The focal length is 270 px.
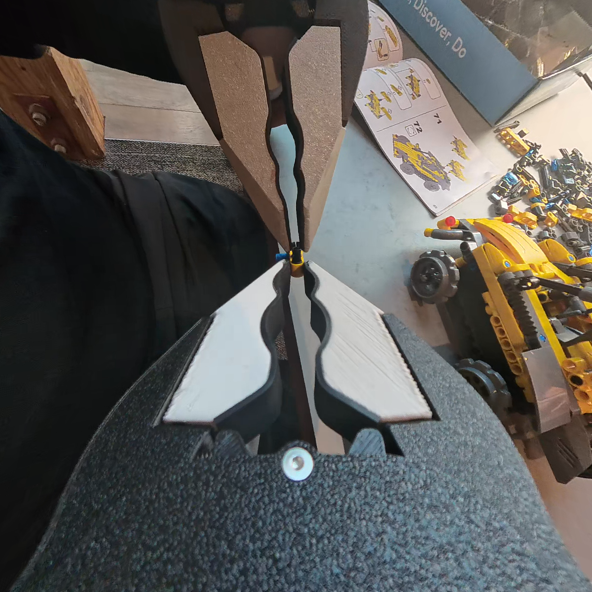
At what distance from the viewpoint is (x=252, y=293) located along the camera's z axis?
0.355 ft

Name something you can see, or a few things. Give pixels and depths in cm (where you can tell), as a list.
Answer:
- blue box (466, 43): 29.9 cm
- blue stub (280, 256)
- open instruction booklet (427, 143): 27.8 cm

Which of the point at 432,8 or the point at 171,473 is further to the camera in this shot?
the point at 432,8

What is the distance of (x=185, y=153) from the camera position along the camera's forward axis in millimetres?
1009

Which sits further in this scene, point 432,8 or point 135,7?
point 432,8

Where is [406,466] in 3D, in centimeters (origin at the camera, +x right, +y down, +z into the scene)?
(2.1, 3.2, 5.2)

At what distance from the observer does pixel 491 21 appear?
0.908 ft

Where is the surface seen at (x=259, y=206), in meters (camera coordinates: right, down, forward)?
(-0.019, -0.047, 0.141)

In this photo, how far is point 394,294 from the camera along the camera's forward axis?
21.0 centimetres

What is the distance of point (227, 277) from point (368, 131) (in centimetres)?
21.0

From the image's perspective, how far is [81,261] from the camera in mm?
174

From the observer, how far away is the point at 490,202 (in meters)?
0.277

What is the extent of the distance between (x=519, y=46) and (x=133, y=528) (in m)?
0.467

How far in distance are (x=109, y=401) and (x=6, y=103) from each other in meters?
0.990

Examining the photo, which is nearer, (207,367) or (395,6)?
(207,367)

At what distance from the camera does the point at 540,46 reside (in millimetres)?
283

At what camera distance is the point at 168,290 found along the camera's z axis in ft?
0.834

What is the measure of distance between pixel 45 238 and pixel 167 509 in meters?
0.170
